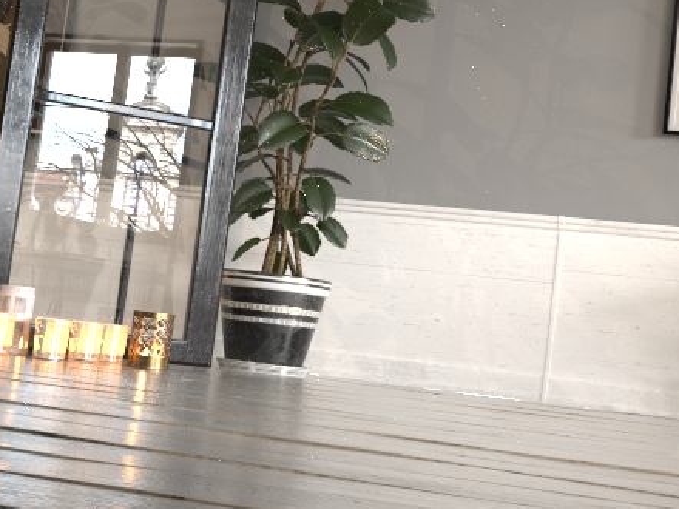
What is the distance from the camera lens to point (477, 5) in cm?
456

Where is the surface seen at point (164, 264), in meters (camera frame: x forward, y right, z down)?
(3.66, -0.46, 0.03)

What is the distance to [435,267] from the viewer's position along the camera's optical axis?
178 inches

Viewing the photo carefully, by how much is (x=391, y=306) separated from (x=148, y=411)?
268 cm

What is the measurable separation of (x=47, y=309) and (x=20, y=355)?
0.20 m

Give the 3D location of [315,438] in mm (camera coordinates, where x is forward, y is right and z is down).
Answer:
(1731, -29, 231)

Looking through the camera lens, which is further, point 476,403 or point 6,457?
point 476,403

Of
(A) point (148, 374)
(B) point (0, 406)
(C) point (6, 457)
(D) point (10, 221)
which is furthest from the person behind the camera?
(D) point (10, 221)

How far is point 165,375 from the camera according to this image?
10.4 ft

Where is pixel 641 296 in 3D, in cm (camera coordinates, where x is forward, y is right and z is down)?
(429, 95, 13)

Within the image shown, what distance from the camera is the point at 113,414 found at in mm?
1799

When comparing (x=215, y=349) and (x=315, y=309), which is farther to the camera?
(x=215, y=349)

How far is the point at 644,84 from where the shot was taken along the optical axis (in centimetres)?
435

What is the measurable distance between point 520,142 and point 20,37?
1719 millimetres

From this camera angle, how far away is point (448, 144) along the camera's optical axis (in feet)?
14.9

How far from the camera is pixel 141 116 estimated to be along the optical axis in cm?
363

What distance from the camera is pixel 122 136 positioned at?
11.9 feet

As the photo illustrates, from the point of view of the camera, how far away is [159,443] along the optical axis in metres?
1.48

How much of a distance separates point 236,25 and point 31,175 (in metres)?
0.69

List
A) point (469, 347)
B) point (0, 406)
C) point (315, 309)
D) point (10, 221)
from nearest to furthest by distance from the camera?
1. point (0, 406)
2. point (10, 221)
3. point (315, 309)
4. point (469, 347)

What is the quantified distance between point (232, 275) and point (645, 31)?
155cm

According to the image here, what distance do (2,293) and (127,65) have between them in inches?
27.5

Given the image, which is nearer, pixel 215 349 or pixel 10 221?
pixel 10 221
